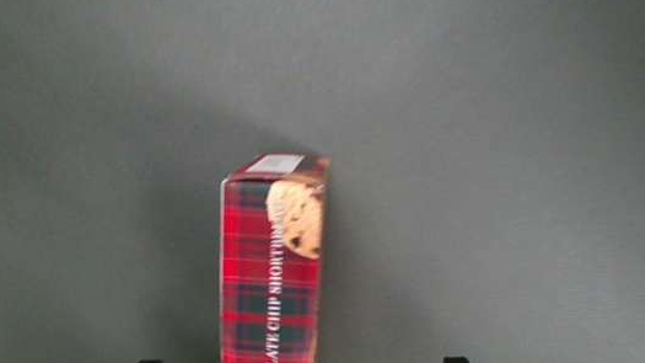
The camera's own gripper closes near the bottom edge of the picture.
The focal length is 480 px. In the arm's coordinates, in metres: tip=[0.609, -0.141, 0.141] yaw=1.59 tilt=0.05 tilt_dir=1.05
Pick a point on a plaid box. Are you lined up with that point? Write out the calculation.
Plaid box: pixel (272, 323)
Where the gripper would land: (301, 314)
Offset right in the image ≈ -0.012 m
Offset up in the image ≈ -0.003 m
Image right, in the arm's axes = (cos(yaw), sin(yaw)) = (cos(1.59), sin(1.59)) = (-0.019, 1.000)
Image up, in the arm's axes = (-sin(yaw), cos(yaw)) = (-1.000, -0.019)
Move = offset right × image right + offset up × image up = -0.012 × (-0.019, 1.000) + (-0.003) × (-1.000, -0.019) = (0.003, -0.012) m
Target = tip + move = (0.609, -0.141) + (0.003, -0.012) = (0.612, -0.153) m
Length of the move = √(0.003² + (-0.012)²) = 0.012 m
Lined up (within 0.02 m)? 0.012 < 0.02, so yes
